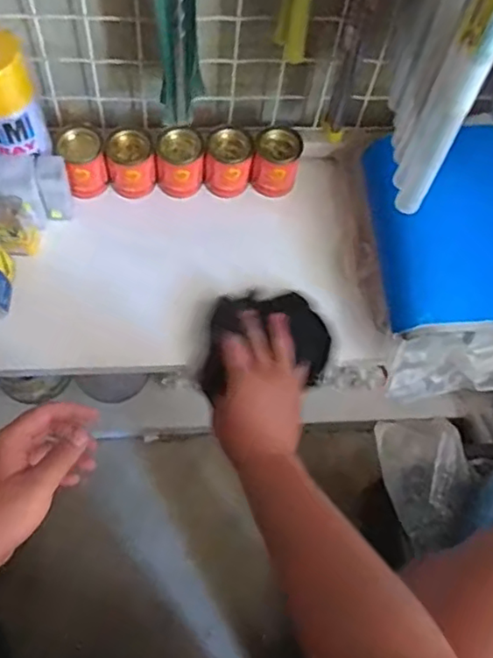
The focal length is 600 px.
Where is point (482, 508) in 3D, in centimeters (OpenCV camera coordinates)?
(28.2, 21.5, 73.2)

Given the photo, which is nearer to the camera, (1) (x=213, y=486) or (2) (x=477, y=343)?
(2) (x=477, y=343)

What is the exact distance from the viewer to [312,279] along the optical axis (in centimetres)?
73.1

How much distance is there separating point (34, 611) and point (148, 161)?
2.266ft

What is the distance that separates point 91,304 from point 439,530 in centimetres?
52.4

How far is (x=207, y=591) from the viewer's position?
0.921m

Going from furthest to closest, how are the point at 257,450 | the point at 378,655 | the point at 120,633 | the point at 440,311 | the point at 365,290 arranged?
the point at 120,633
the point at 365,290
the point at 440,311
the point at 257,450
the point at 378,655

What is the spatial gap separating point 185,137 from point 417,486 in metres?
0.513

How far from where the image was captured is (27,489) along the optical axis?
46.6cm

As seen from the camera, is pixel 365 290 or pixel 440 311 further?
pixel 365 290

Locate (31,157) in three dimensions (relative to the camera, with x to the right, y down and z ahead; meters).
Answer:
(-0.230, -0.184, 0.634)

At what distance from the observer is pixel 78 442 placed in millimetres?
504

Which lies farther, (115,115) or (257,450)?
(115,115)

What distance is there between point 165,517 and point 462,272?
0.604 meters

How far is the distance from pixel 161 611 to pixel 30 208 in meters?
0.638

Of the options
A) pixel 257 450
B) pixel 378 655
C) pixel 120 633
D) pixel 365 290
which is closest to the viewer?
pixel 378 655

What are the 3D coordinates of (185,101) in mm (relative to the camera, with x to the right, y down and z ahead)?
(-63, -233, 613)

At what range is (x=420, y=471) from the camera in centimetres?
76.5

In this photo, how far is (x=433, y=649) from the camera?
367 millimetres

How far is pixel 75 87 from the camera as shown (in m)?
0.691

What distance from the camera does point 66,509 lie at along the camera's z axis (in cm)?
95.6

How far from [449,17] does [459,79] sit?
6.2cm

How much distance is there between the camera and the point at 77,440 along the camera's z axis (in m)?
0.504
